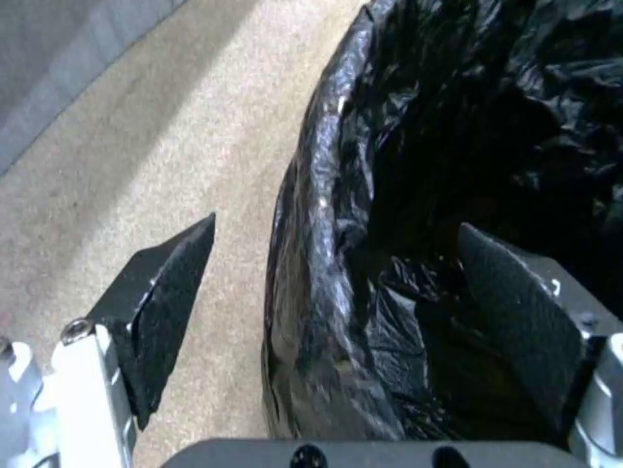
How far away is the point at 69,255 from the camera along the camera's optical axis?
35.8 centimetres

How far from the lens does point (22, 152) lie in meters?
0.383

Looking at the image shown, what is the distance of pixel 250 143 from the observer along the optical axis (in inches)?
17.49

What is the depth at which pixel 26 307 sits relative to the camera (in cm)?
33.4

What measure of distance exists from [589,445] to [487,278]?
0.039m

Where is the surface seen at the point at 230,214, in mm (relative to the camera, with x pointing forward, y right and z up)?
(406, -103, 18)

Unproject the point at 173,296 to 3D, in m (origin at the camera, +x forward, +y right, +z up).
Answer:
(0.084, -0.037, -0.013)

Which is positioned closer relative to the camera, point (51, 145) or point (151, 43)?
point (51, 145)

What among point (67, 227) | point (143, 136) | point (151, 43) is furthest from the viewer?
point (151, 43)

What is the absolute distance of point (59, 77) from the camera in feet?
1.282

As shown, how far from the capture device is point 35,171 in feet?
1.251

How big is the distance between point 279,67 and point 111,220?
0.953ft

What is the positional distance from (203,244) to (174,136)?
1.234ft

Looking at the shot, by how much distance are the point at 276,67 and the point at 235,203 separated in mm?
192

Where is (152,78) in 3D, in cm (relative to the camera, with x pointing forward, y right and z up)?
(45.9, -23.1, 16.9)

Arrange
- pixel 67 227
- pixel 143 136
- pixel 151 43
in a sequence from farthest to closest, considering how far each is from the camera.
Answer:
pixel 151 43 > pixel 143 136 > pixel 67 227

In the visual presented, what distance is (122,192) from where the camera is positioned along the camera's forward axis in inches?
15.50

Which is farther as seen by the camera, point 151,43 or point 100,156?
point 151,43

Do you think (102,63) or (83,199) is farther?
(102,63)

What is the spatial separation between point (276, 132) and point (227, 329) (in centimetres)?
21.7

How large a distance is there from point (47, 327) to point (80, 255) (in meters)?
0.065

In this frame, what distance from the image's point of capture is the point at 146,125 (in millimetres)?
431

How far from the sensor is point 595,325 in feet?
0.217
